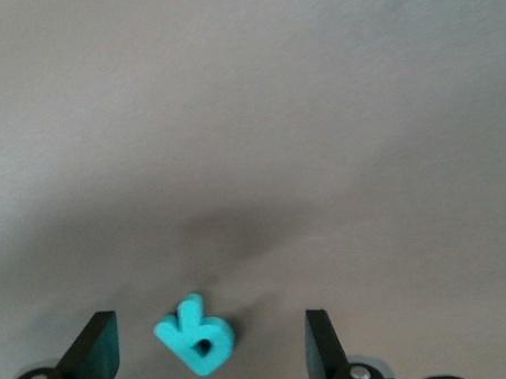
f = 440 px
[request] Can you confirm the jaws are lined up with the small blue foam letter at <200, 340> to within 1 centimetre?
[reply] no
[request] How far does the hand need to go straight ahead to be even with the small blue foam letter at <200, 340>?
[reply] It's 1.5 inches.
